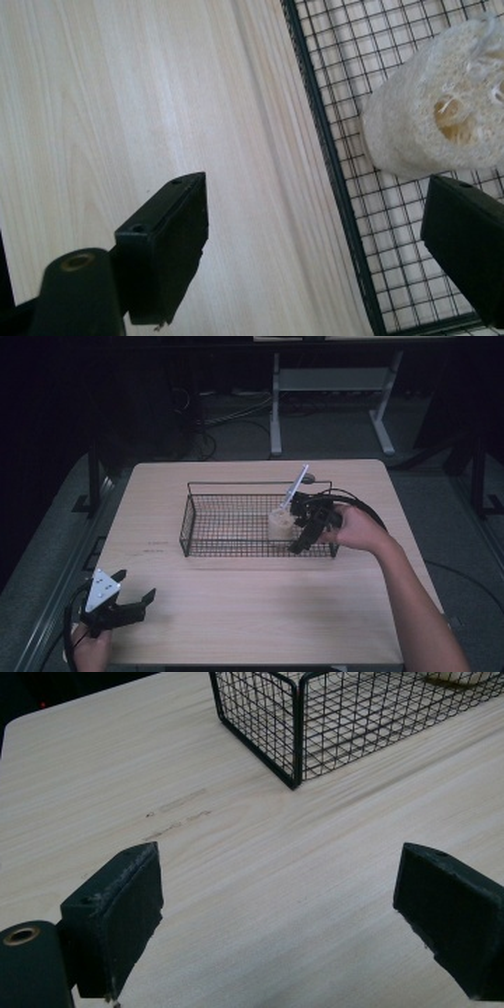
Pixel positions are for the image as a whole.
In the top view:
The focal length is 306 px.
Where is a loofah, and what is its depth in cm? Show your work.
Pixel: (454, 111)
Opposite edges: (413, 56), (503, 160)
Apparent span = √((503 - 413)² + (160 - 56)²) = 138 px
True span ≈ 5.9 cm
Depth = focal length × true span / apparent span = 306 × 5.9 / 138 = 13.1 cm
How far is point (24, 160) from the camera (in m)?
0.225
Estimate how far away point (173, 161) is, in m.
0.217
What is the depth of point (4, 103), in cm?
22.9
